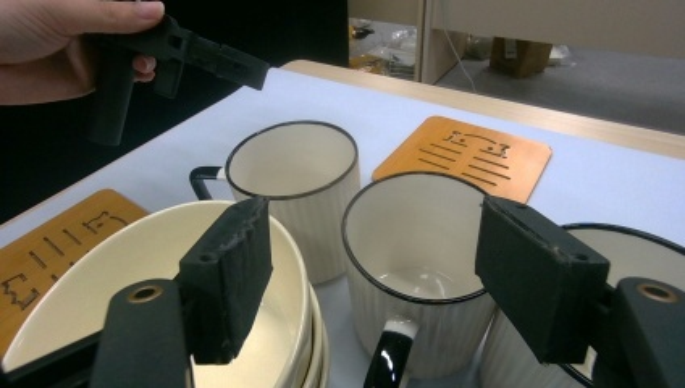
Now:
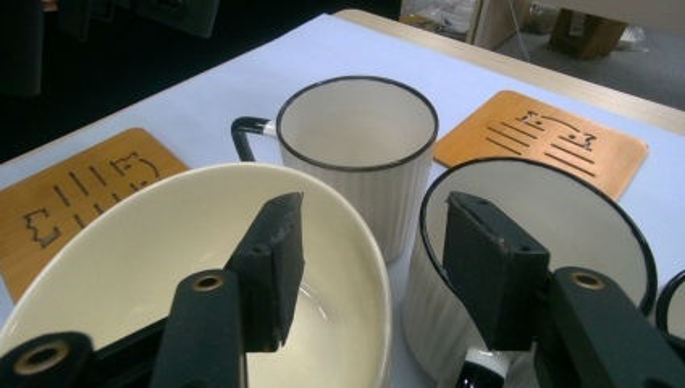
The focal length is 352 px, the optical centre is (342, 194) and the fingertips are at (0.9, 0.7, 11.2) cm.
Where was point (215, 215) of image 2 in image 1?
[177, 248]
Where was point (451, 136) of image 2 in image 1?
[389, 161]
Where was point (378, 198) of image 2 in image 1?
[314, 219]
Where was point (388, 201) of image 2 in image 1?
[323, 221]
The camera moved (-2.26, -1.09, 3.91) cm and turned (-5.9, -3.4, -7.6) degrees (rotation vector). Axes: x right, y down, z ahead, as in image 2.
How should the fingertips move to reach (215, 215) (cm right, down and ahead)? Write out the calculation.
Same point in image 1: (177, 248)
Lens distortion: small
Corrected for the turn = (177, 248) rotated by (5.9, 3.4, 7.6) degrees = (200, 190)
Disparity in y = 190 − 215 = -25 px
Pixels from centre = 190 − 194 = -4 px
Depth = (focal length × move down − pixels from centre × move ahead) / disparity = (352 × (-1.09) − (-4) × 3.91) / (-25) = (-383.68 − (-15.64)) / (-25) = -368.04 / (-25) = 14.7 cm
Right of the camera = (x − centre x) × depth / focal length = (215 − 342) × 14.7 / 352 = -5.3 cm
Down from the camera = (y − centre y) × depth / focal length = (215 − 194) × 14.7 / 352 = 0.9 cm
Offset = (right, down, depth) − fingertips = (-5.3, 0.9, 14.7) − (0.9, 0.7, 11.2) = (-6.2, 0.2, 3.5) cm
Between the fingers? no
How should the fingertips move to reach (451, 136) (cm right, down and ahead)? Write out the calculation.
Same point in image 1: (389, 161)
Lens distortion: small
Corrected for the turn = (389, 161) rotated by (5.9, 3.4, 7.6) degrees = (418, 132)
Disparity in x = 418 − 451 = -33 px
Pixels from centre = 418 − 342 = 76 px
Depth = (focal length × move right − pixels from centre × move ahead) / disparity = (352 × (-2.26) − 76 × 3.91) / (-33) = (-795.52 − 297.16) / (-33) = -1092.68 / (-33) = 33.1 cm
Right of the camera = (x − centre x) × depth / focal length = (451 − 342) × 33.1 / 352 = 10.2 cm
Down from the camera = (y − centre y) × depth / focal length = (136 − 194) × 33.1 / 352 = -5.5 cm
Offset = (right, down, depth) − fingertips = (10.2, -5.5, 33.1) − (0.9, 0.7, 11.2) = (9.3, -6.2, 21.9) cm
Between the fingers? no
